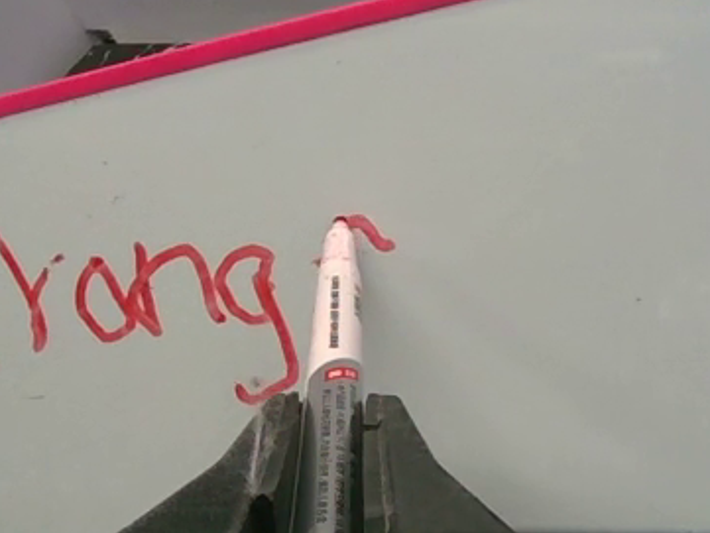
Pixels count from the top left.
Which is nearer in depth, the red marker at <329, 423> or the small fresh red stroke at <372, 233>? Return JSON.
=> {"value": "red marker"}
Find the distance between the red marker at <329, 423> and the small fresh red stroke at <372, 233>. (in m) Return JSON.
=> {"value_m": 0.094}
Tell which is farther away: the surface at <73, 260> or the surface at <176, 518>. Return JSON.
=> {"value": "surface at <73, 260>"}
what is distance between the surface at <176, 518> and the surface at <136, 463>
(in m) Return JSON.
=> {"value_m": 0.173}
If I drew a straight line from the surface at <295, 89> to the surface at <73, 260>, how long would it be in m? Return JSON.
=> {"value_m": 0.083}
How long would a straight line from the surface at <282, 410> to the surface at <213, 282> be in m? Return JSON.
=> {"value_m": 0.109}
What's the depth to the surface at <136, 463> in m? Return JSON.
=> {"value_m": 0.252}
